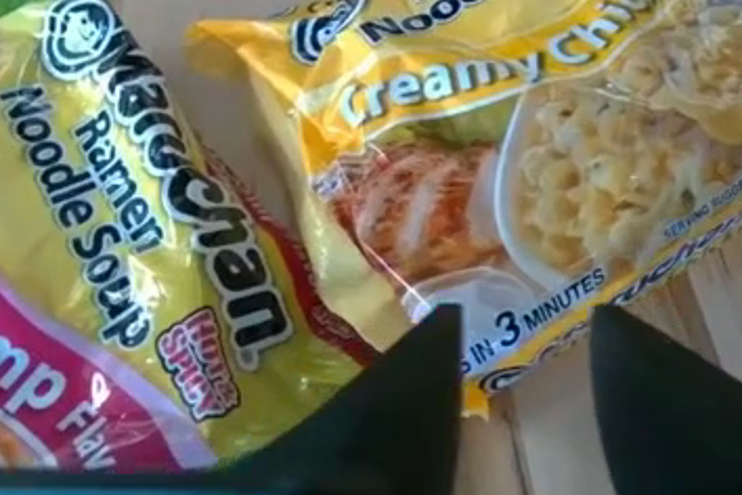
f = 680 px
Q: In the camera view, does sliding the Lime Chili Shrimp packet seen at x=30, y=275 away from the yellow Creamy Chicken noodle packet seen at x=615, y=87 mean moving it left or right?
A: left
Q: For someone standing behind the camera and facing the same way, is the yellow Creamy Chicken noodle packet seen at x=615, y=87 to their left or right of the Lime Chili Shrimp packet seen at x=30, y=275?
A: right
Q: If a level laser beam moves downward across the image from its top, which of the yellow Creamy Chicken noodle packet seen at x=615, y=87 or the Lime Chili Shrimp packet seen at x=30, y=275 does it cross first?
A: the yellow Creamy Chicken noodle packet
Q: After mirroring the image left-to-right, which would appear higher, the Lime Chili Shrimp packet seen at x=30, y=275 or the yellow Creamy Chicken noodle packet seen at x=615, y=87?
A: the yellow Creamy Chicken noodle packet
